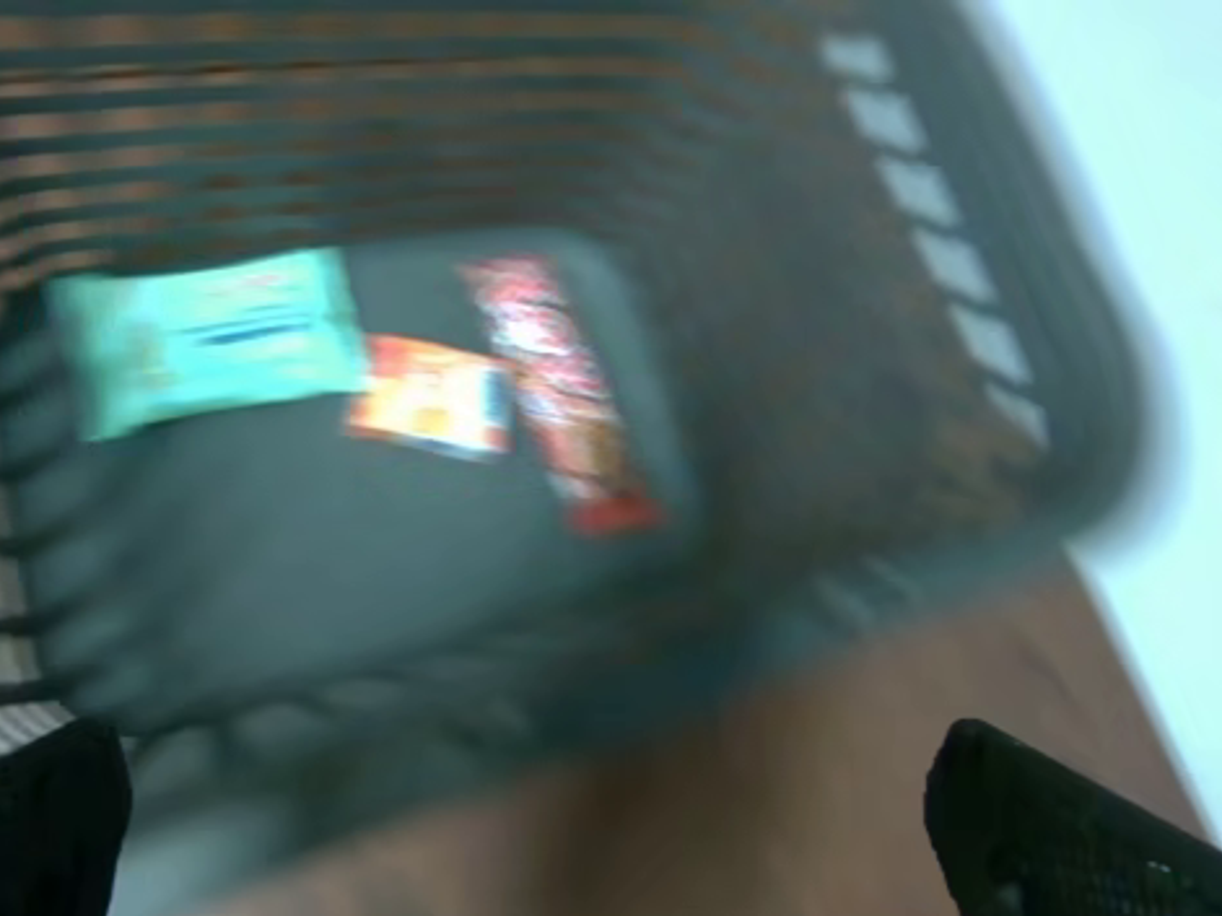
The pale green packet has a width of 0.072 m.
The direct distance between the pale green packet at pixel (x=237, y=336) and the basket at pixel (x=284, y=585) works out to 0.129 m.
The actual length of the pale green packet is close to 0.140 m.
